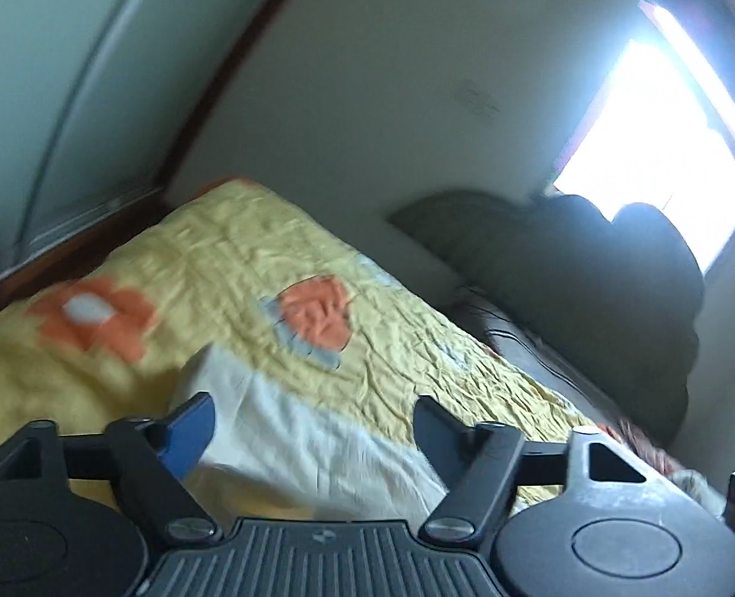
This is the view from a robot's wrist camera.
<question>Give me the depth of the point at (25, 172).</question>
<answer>0.6 m</answer>
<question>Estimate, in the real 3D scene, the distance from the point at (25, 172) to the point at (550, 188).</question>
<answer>1.6 m</answer>
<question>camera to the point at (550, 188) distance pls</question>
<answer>1.5 m</answer>
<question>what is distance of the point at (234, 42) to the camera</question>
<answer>1.2 m</answer>
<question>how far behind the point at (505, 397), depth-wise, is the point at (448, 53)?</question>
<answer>0.6 m</answer>
